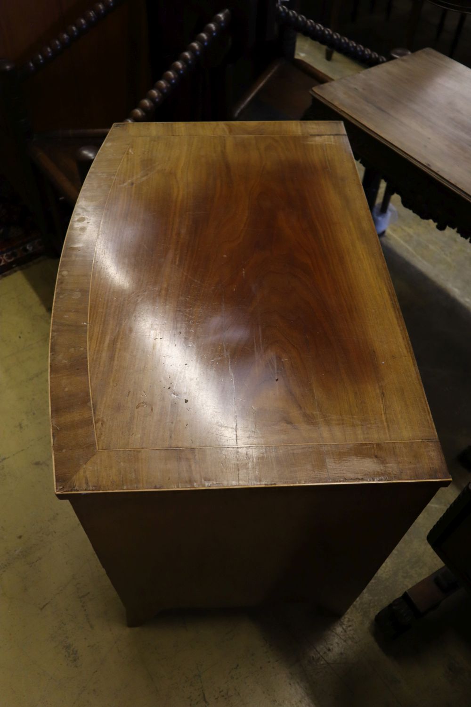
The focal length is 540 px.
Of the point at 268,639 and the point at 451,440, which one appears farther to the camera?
the point at 451,440

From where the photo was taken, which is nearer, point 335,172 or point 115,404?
point 115,404

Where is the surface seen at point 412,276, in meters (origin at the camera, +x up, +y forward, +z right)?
(0.30, 2.09, 0.68)

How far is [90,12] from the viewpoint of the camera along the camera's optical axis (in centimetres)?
163

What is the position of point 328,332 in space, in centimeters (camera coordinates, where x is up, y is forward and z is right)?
(4, 92, 16)

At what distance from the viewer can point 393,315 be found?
96cm

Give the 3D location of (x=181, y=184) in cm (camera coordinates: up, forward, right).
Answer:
(36, 115, -12)

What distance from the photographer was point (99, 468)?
76 cm

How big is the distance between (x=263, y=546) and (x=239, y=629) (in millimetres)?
456

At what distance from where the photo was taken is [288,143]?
1.27 m

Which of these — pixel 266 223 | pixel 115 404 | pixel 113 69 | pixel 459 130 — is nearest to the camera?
pixel 115 404

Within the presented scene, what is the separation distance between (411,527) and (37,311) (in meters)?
1.39

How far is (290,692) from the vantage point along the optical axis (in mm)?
1212

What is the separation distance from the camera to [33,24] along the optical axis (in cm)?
169

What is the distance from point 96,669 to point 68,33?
172 centimetres

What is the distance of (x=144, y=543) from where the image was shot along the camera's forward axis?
3.04 ft

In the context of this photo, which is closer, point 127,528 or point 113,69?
point 127,528

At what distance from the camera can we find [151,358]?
868mm

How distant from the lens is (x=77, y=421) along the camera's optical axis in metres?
0.80

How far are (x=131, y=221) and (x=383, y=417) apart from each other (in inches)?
24.2

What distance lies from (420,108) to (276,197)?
755 mm

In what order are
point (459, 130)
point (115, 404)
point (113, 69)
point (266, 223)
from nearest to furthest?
point (115, 404)
point (266, 223)
point (459, 130)
point (113, 69)

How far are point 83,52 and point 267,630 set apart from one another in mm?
1875
